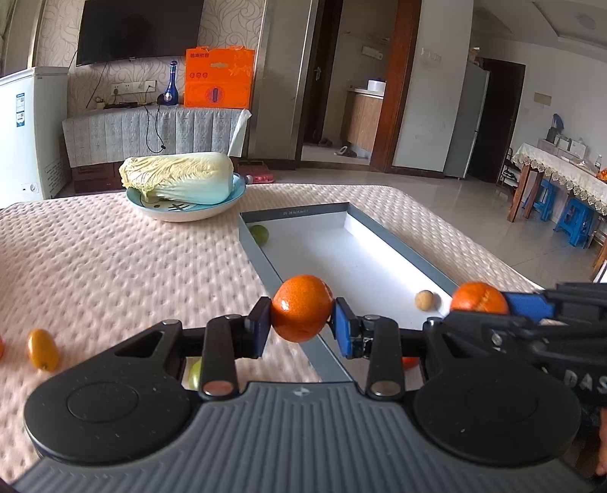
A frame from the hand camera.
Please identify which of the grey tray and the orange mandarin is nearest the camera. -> orange mandarin
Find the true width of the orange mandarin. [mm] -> 30
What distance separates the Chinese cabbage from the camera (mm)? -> 401
